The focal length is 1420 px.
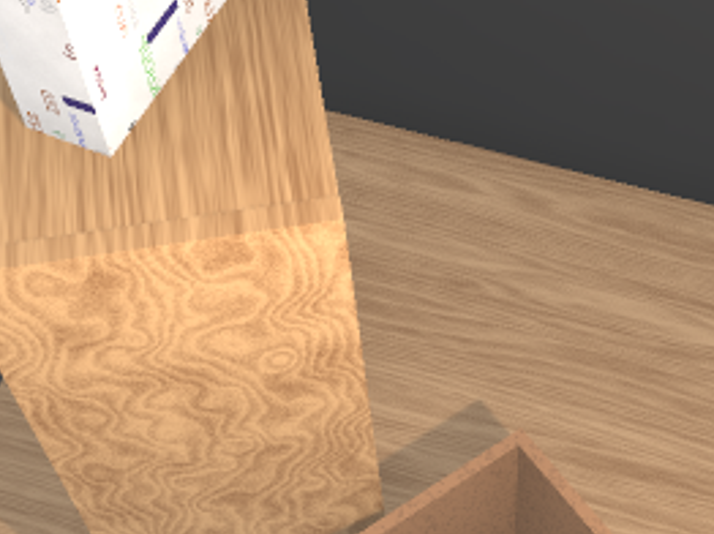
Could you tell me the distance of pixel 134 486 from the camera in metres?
1.006

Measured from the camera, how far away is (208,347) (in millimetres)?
879

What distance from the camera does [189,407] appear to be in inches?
36.67

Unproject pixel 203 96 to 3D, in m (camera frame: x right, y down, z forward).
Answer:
(-0.089, -0.099, 0.856)

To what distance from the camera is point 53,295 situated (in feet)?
2.680

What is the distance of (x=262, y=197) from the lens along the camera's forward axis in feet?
2.653

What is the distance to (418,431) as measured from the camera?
4.413ft

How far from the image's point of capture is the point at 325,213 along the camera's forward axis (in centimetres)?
79.8

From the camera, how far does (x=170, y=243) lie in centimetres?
79.4

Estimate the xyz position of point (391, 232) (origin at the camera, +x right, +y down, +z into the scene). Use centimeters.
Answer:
(3.6, -3.5, 148.7)

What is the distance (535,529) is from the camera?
3.787 feet
